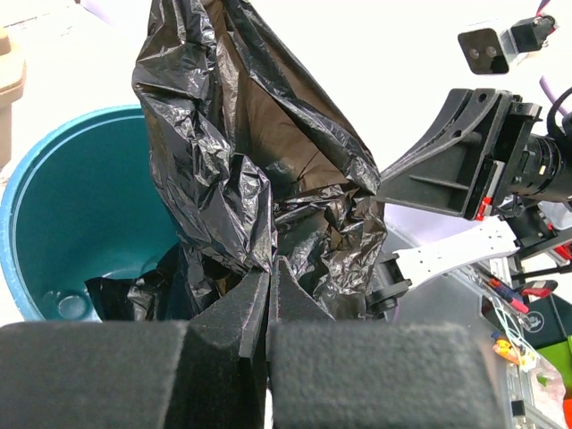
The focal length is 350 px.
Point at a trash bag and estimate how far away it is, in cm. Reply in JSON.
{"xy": [206, 91], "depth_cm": 13.8}
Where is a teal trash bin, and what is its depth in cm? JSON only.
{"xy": [84, 214], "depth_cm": 36.1}
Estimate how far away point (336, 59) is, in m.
0.676
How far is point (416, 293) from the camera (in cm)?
79.3
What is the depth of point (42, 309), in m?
0.385
